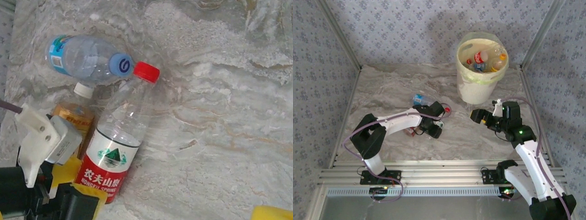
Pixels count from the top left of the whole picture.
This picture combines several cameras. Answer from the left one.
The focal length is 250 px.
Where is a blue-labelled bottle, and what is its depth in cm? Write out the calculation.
Pixel: (85, 58)
Endpoints: (79, 82), (102, 39)
Size in pixels = √((102 - 79)² + (82 - 39)²) = 49 px
True size ≈ 8.1 cm
Depth = focal length × true size / size in pixels = 250 × 8.1 / 49 = 41.3 cm
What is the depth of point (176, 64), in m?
0.33
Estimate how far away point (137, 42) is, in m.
0.39
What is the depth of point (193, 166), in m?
0.29
